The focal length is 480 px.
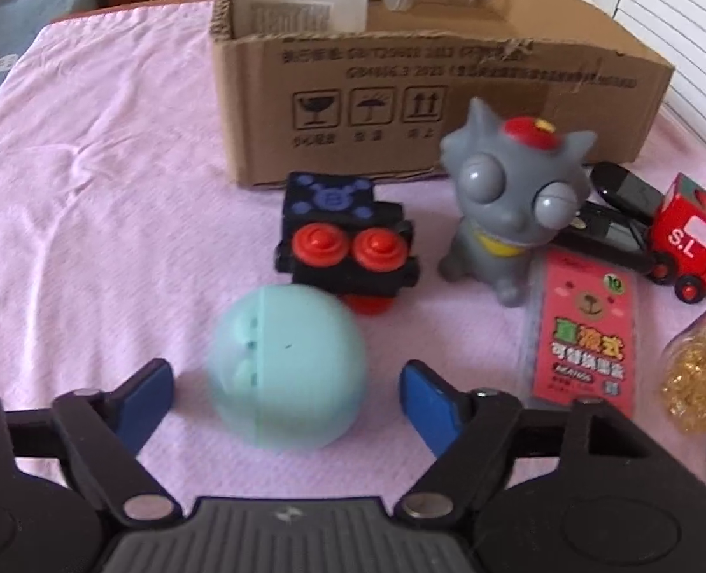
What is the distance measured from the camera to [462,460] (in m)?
0.076

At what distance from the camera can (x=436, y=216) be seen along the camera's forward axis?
0.217m

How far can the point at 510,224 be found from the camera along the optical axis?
0.519 feet

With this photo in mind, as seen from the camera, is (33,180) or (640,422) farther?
(33,180)

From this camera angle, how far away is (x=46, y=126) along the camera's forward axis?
0.232 m

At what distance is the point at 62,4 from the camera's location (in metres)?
0.567

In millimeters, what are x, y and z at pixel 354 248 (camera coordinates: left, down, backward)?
(0, -13, -165)

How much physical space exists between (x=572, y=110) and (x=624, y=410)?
0.147m

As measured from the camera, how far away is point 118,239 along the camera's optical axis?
189 mm

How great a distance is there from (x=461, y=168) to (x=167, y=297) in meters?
0.120

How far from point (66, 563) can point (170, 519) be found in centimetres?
1.6

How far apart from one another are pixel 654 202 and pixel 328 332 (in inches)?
8.48

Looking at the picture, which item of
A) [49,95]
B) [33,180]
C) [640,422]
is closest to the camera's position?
[640,422]

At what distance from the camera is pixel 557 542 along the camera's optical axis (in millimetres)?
52

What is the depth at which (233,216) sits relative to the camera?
204mm

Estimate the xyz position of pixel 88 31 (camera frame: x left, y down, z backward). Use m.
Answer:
(0.223, -0.220, -0.319)

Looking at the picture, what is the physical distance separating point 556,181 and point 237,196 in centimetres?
13.8

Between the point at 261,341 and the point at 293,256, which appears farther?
the point at 293,256

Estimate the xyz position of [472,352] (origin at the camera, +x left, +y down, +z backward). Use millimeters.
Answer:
(-45, 25, -175)

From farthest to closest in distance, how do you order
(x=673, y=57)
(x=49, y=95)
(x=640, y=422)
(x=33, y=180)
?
(x=673, y=57), (x=49, y=95), (x=33, y=180), (x=640, y=422)

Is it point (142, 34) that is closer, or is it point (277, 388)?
point (277, 388)

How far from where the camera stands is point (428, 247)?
0.204 meters

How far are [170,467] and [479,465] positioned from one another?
10.3 cm
